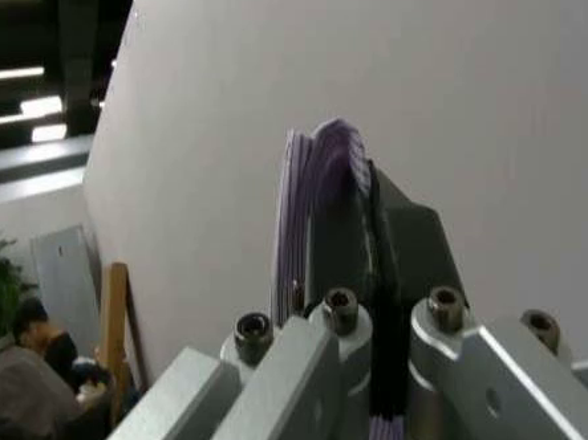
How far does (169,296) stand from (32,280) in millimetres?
2560

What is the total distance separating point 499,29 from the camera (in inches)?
24.17

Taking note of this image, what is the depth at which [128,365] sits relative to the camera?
3784 mm

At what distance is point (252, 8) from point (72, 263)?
151.71 inches

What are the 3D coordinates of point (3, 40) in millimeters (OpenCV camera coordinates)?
(-3002, -1400, 4590)

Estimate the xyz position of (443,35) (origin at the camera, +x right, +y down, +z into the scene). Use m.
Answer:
(0.252, -0.233, 0.698)

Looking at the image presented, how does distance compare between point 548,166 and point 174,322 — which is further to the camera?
point 174,322

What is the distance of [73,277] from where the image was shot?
433.8 cm

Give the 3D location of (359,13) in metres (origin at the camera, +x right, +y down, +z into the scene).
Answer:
(0.133, -0.313, 0.853)

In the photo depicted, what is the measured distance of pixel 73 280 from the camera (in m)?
4.334

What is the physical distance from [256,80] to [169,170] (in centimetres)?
95.9

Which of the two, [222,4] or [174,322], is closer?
[222,4]

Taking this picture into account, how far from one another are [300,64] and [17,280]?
4057 millimetres

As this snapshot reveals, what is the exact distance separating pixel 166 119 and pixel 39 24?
140.43 inches

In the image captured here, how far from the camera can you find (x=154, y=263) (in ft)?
8.594

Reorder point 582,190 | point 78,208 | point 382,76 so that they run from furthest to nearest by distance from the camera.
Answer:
point 78,208 > point 382,76 > point 582,190

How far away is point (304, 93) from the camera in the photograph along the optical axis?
3.454 ft

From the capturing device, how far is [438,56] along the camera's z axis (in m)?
0.712

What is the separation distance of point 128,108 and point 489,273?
2.282 metres

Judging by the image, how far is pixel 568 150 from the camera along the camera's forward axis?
0.556 metres

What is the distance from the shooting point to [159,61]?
6.275ft

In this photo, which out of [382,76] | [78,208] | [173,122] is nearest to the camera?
[382,76]
